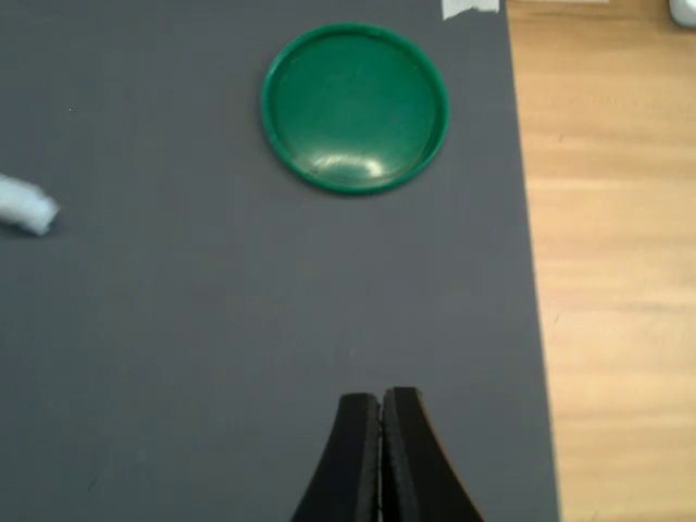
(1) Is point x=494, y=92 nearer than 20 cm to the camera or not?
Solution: No
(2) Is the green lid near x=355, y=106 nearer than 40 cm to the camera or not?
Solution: Yes
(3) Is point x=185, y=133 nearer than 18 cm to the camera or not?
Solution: No
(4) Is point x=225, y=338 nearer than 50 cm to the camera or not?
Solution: Yes
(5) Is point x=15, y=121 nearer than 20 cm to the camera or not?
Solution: No
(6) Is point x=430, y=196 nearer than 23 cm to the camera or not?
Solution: No
